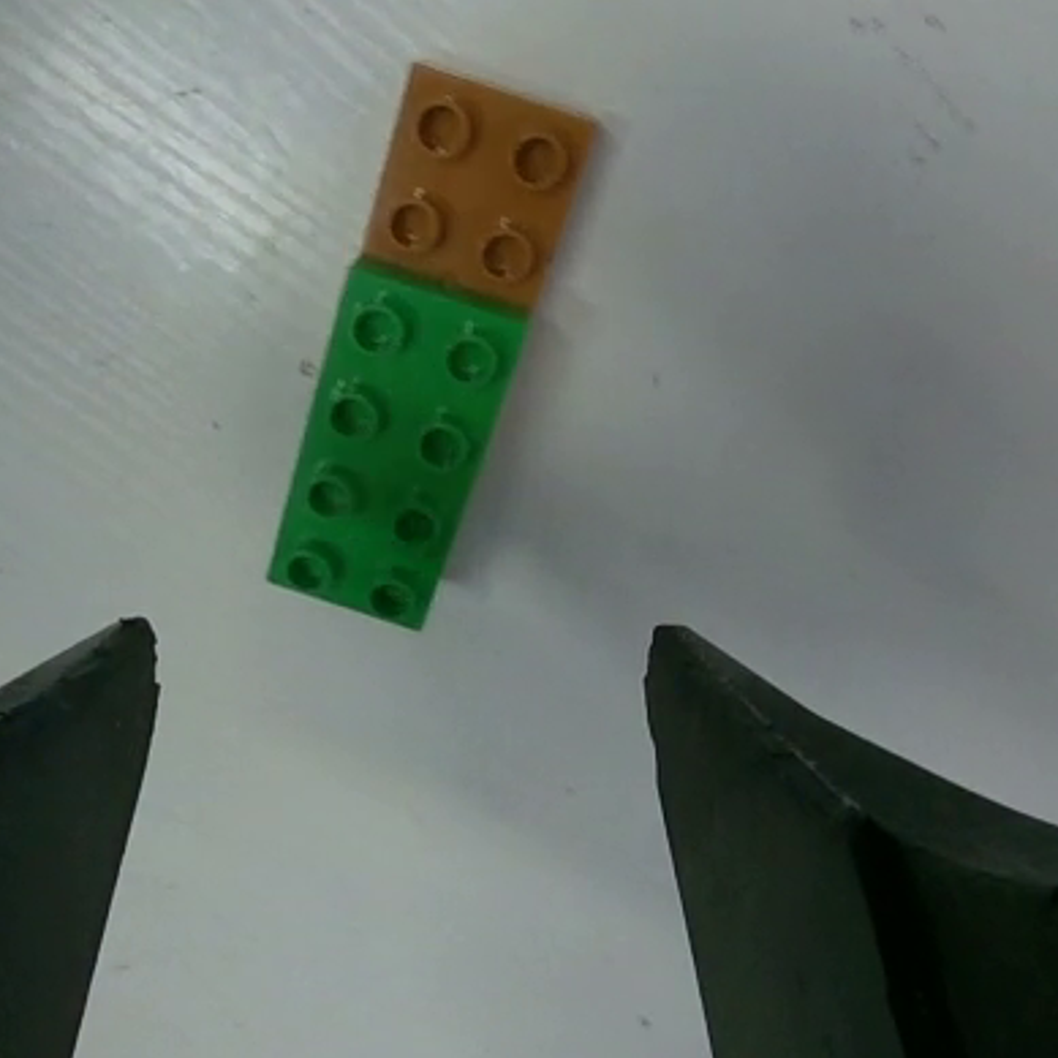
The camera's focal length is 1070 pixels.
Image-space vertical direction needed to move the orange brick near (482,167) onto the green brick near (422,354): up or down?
down
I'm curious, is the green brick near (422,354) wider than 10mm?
yep
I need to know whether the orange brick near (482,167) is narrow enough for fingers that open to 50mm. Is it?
yep
